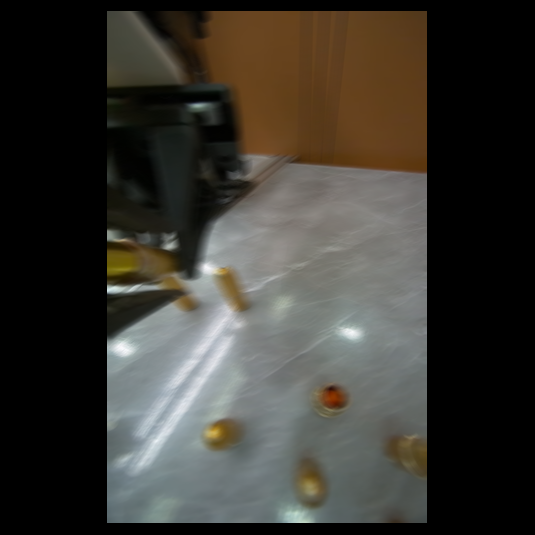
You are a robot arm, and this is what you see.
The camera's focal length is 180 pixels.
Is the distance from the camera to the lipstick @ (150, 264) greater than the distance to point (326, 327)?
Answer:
No
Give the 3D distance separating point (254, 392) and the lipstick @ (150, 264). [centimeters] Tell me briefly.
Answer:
Around 15.9 cm.
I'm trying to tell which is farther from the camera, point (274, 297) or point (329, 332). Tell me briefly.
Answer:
Looks like point (274, 297).
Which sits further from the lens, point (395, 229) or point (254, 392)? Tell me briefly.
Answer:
Farther: point (395, 229)
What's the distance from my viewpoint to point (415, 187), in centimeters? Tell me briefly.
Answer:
Approximately 39.4 cm.
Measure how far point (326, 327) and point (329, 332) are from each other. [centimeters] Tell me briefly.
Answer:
0.6 cm
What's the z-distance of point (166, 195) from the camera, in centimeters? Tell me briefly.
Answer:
Around 9.4 cm.
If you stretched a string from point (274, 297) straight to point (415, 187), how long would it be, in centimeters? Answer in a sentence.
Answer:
It's about 39.1 cm.
